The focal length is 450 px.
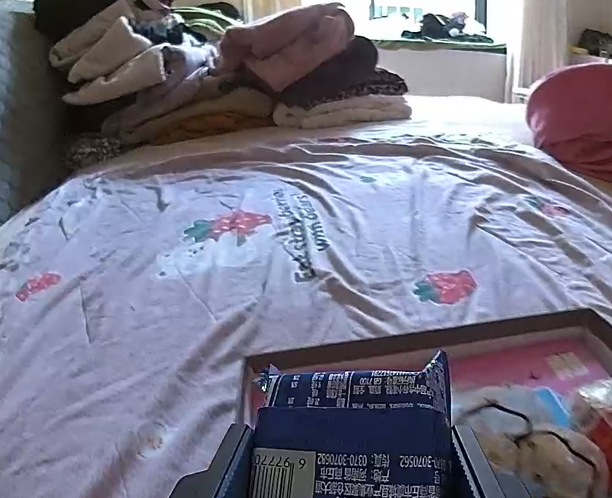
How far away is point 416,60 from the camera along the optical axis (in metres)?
2.677

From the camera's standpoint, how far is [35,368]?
0.364m

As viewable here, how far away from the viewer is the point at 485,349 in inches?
13.39

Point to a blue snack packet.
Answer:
(355, 475)

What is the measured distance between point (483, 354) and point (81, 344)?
0.371 m

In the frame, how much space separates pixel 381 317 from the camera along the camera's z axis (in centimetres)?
40.6

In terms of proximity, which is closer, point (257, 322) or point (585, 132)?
point (257, 322)

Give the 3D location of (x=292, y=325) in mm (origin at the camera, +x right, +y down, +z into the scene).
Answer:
(-12, 68, 402)

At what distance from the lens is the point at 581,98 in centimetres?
74.7

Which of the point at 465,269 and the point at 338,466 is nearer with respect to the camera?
the point at 338,466

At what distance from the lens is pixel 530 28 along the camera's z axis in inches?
95.38

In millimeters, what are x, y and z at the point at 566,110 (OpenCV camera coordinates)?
(510, -301, 771)

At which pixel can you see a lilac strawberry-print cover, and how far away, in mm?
(144, 330), 405 mm

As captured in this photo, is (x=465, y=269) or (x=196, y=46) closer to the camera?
(x=465, y=269)

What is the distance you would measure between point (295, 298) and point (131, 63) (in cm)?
97.8

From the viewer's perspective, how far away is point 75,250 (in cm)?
57.9

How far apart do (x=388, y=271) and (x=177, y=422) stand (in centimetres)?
26.8

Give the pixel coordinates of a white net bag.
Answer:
(544,453)

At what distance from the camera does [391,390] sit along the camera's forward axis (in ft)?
0.345

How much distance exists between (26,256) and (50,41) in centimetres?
93.0
